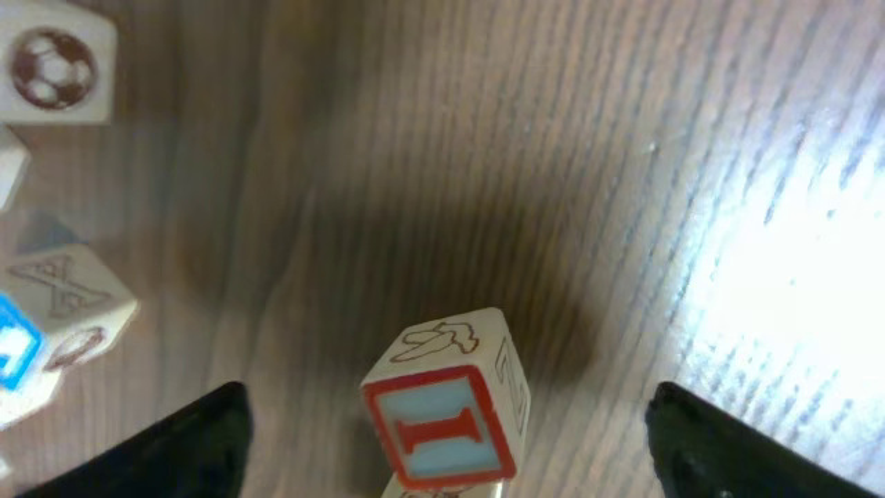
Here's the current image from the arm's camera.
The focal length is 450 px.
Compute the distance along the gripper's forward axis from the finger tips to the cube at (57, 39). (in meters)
0.058 meters
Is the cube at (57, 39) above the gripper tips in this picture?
yes
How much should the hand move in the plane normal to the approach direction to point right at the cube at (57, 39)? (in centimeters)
left 10.1 centimeters, up 7.0 centimeters
